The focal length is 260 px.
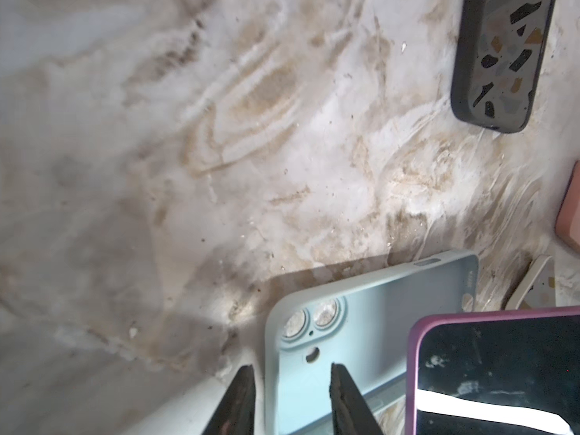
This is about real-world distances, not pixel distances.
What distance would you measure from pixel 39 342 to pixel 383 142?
14.3cm

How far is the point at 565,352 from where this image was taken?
0.12 meters

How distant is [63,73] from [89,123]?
1.2cm

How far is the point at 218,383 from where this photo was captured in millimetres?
101

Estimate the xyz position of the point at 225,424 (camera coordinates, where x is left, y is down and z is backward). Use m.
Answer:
(0.016, 0.049, -0.064)

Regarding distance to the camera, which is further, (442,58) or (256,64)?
(442,58)

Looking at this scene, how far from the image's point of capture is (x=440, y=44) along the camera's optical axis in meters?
0.14

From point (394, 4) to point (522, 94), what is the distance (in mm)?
107

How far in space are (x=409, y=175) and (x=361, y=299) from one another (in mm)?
65

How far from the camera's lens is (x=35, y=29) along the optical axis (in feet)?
0.22

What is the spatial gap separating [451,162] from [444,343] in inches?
3.75

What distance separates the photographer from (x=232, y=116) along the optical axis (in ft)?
0.30

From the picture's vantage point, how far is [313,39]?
0.337 ft

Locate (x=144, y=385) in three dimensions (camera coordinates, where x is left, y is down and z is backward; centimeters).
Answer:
(5.0, 5.4, -8.8)

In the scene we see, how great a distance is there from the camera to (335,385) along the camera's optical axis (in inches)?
3.27

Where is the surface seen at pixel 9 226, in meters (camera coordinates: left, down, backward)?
(0.071, 0.002, -0.069)

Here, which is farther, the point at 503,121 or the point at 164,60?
the point at 503,121

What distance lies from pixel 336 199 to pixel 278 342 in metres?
0.06

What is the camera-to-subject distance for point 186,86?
84mm

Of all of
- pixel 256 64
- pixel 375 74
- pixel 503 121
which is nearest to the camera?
pixel 256 64

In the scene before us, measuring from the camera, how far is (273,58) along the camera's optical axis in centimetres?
9.6

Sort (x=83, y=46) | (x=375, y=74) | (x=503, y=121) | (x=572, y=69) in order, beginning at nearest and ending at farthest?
(x=83, y=46) < (x=375, y=74) < (x=503, y=121) < (x=572, y=69)

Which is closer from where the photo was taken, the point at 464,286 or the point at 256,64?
the point at 256,64
